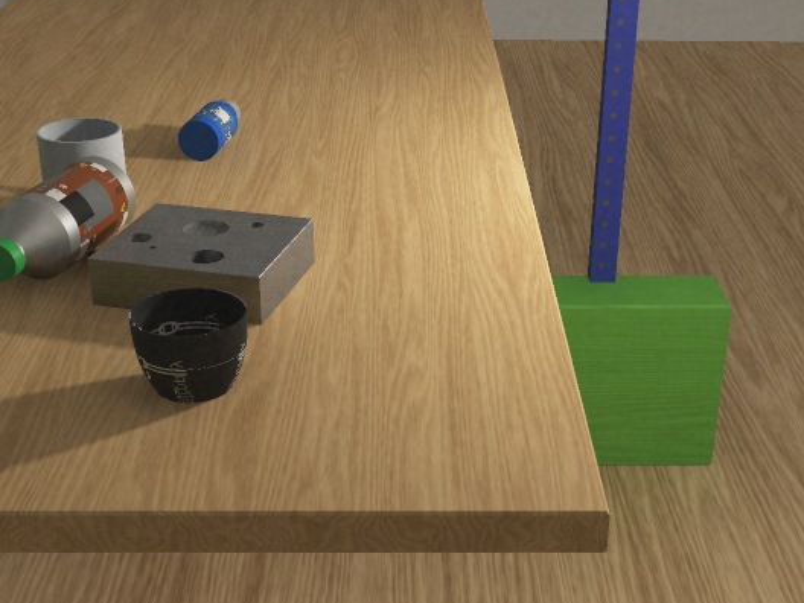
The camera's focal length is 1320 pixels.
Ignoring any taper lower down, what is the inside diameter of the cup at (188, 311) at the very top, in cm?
7.6
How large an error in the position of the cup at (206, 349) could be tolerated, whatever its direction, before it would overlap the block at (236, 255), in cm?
6.4
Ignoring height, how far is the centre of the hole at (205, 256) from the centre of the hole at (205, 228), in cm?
6.0
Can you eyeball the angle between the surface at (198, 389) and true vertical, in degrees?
21
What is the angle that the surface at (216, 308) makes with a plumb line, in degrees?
4
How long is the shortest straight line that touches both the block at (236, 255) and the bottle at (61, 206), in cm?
2.9
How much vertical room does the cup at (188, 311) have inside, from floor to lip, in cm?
5.1
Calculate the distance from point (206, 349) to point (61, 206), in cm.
26.7
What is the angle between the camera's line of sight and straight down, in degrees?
66
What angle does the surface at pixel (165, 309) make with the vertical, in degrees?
4
